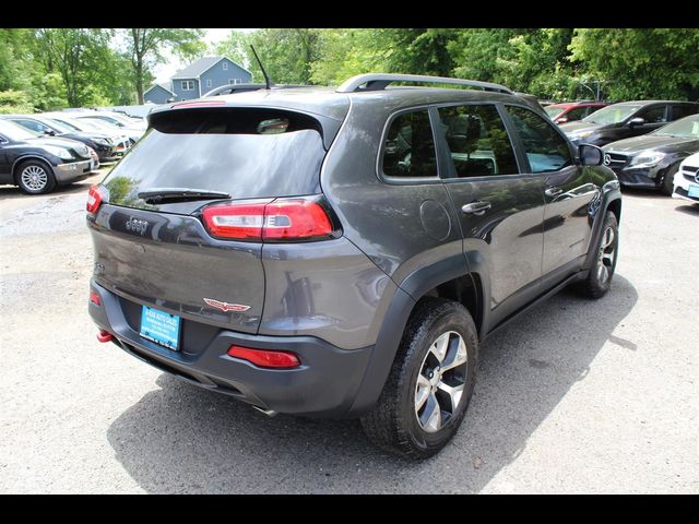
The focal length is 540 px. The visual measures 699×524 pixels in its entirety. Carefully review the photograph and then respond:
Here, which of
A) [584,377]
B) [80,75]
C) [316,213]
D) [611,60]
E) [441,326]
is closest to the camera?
[316,213]

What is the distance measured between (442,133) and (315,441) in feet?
5.66

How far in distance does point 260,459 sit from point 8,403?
63.6 inches

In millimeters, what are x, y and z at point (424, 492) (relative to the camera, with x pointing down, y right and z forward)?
(1030, 333, 2391)

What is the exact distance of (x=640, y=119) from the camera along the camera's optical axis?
40.8ft

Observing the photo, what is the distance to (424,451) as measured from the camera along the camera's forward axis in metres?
2.53

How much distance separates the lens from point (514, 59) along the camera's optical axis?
22.3m

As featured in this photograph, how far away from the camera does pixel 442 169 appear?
2693 mm

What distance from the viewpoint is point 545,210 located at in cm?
345

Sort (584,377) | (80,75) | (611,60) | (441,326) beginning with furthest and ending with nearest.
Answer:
1. (80,75)
2. (611,60)
3. (584,377)
4. (441,326)

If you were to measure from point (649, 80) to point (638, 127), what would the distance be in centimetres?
595

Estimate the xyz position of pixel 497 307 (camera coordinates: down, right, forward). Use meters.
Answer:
(0.26, 0.85, 3.09)

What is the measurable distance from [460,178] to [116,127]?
785 inches

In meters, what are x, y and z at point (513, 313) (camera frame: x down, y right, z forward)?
(0.33, 1.04, 3.38)

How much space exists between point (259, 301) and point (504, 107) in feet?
7.06

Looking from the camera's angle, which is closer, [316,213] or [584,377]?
[316,213]

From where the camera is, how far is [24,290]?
498 cm

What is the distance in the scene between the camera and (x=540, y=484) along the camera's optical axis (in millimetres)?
2412

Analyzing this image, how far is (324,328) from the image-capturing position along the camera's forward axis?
209 cm

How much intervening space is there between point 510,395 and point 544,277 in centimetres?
89

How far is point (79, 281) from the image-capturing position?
5.23m

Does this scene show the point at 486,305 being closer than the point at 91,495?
No
